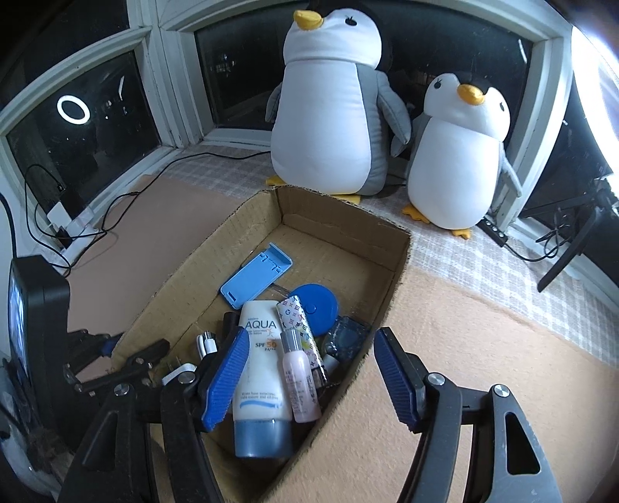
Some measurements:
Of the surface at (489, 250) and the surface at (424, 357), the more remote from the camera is the surface at (489, 250).
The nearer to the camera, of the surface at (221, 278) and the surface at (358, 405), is the surface at (358, 405).
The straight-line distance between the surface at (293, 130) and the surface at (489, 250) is 12.4 inches.
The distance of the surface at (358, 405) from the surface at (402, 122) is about 12.0 inches.
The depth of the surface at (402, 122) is 9.2 inches.
